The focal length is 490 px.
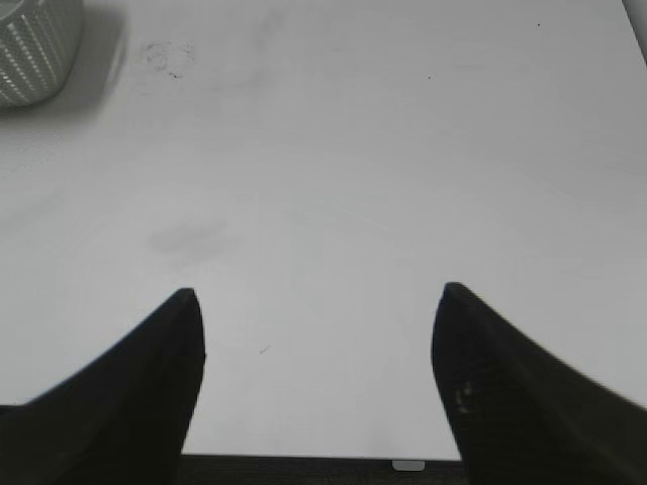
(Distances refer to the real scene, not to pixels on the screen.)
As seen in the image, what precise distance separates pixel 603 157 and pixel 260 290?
10.89 inches

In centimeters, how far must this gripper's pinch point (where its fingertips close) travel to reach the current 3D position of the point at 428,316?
22.3

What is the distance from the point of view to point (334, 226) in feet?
1.191

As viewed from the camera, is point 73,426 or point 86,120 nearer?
point 73,426

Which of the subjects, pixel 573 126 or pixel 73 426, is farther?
pixel 573 126

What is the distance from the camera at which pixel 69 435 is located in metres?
0.065

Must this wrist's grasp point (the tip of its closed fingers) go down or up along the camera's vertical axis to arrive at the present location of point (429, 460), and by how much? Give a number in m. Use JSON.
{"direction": "down", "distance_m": 0.115}

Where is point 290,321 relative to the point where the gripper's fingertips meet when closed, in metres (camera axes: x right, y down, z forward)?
(-0.022, 0.040, 0.212)

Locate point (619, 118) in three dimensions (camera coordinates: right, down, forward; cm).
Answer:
(23.2, -8.4, 39.6)

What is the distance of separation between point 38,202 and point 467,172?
328 millimetres

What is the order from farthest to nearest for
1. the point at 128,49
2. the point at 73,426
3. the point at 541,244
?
the point at 128,49 > the point at 541,244 > the point at 73,426

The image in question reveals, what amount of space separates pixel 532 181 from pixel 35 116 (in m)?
0.404

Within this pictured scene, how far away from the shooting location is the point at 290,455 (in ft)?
0.976

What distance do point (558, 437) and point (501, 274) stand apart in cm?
29.3

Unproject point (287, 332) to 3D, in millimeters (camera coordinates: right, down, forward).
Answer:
(-25, 72, 330)

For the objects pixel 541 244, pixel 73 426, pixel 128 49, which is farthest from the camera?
pixel 128 49

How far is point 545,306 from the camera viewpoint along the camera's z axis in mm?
331

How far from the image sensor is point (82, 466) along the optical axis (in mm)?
62

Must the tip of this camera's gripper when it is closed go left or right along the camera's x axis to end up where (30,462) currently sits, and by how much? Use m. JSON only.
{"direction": "left", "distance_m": 0.034}

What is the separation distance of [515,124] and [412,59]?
0.345ft

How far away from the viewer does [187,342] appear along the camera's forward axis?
106 mm

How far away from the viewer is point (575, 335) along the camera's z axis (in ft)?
1.055

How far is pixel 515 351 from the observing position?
8.7 cm

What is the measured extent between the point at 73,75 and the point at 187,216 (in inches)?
7.24

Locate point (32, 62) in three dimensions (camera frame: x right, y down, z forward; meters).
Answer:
(-0.221, -0.123, 0.378)

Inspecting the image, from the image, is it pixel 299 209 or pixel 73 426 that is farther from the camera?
pixel 299 209

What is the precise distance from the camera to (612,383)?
30.8cm
